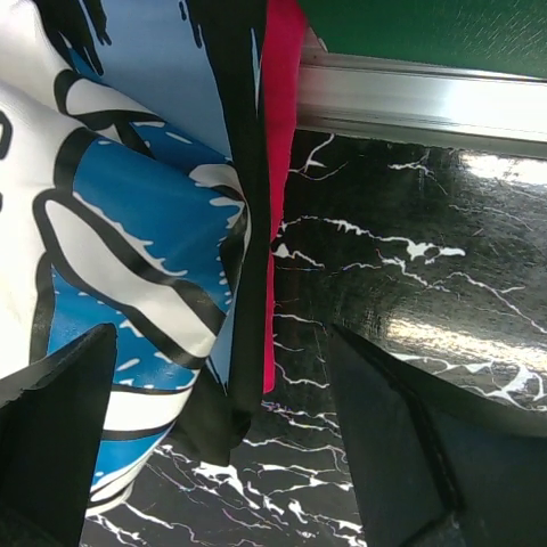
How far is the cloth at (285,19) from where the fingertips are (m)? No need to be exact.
0.14

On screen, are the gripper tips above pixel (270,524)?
yes

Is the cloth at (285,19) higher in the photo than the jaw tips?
yes

